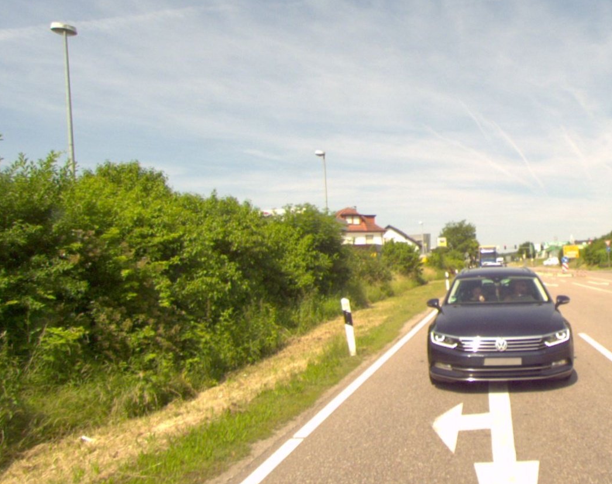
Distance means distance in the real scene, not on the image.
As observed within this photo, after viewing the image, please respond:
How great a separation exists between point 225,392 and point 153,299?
200 cm

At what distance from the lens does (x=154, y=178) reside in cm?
1570

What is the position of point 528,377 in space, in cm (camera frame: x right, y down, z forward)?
(250, 155, 557)

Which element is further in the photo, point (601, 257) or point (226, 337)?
point (601, 257)

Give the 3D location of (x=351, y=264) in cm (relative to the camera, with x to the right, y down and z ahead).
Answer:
(209, 94, 2249)

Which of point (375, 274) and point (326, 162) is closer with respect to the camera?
point (375, 274)

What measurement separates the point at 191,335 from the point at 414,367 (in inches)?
215

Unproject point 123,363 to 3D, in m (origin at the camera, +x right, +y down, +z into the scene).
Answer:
(-2.55, 1.90, 9.56)

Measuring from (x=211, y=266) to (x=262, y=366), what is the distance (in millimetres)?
2362

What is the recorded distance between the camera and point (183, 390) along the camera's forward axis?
31.2 feet

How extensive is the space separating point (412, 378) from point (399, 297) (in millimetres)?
19355

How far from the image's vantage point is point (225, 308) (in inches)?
485

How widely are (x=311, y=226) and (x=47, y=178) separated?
11075 mm

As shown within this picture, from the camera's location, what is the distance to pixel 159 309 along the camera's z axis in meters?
10.4

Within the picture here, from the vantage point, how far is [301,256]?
18.6 m

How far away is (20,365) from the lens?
28.6 ft

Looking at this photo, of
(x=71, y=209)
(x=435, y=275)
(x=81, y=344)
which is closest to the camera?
(x=81, y=344)

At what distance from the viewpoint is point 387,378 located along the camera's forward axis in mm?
7899

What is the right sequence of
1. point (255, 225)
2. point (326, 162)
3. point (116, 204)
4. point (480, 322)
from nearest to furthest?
1. point (480, 322)
2. point (116, 204)
3. point (255, 225)
4. point (326, 162)

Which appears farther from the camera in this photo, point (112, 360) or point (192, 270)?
point (192, 270)

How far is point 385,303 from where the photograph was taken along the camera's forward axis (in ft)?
77.3

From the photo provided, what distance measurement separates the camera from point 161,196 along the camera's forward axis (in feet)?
48.9

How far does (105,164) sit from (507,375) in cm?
1195
